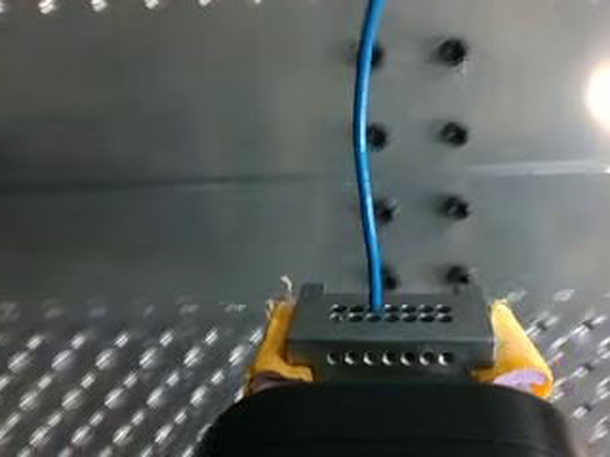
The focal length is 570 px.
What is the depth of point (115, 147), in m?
0.229
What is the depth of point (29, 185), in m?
0.234
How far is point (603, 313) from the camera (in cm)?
24.3
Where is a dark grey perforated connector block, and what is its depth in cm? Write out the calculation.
Location: (427, 339)
Edge pixels: (290, 332), (492, 332)
Apparent size = 492 - 290 = 202 px
Real size ≈ 4.0 cm
Distance = focal length * real size / apparent size = 570 * 4.0 / 202 = 11.3 cm
